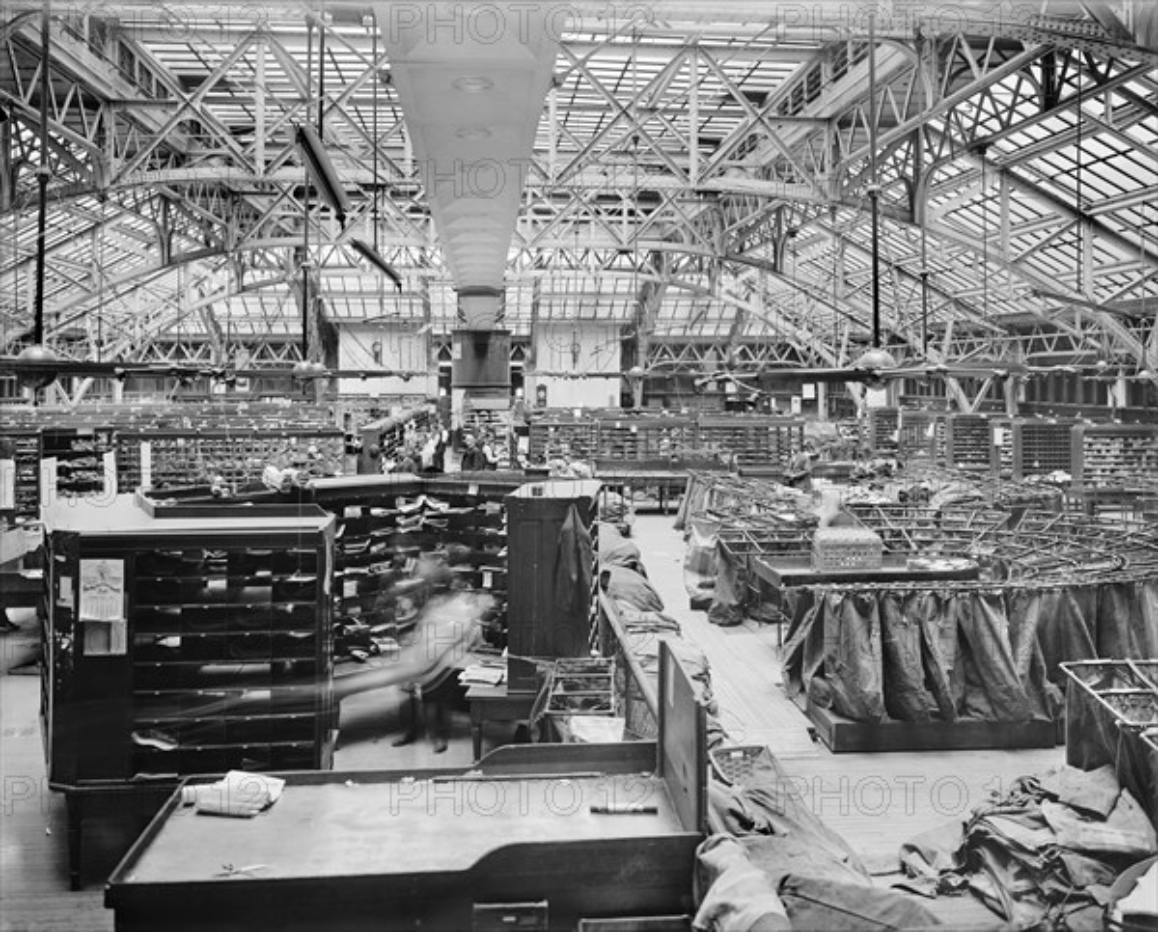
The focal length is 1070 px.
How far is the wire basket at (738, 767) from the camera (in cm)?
629.1
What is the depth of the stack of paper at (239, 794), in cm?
382.4
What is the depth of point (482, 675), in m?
8.836
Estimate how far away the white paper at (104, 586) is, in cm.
657.0
